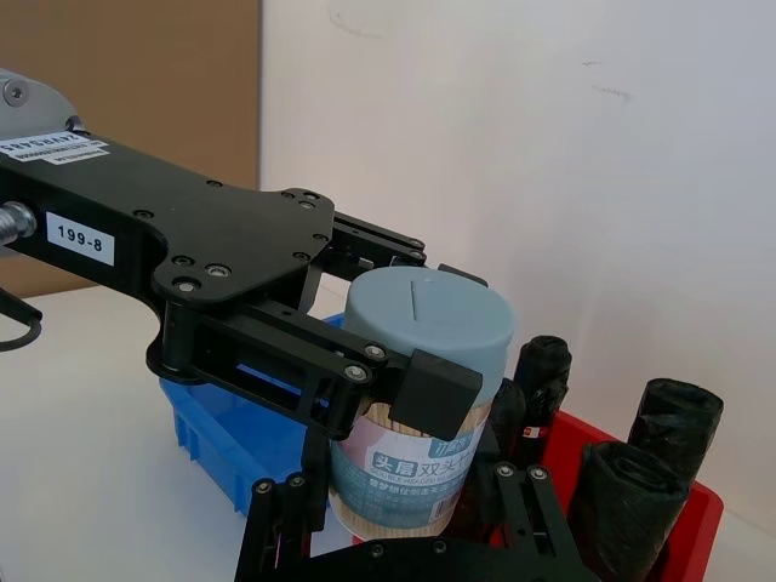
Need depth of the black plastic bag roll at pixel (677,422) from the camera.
30.3 cm
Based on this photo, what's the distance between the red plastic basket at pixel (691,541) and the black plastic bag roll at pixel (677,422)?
10.0 cm
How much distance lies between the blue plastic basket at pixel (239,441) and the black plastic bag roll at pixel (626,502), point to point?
34.8 cm
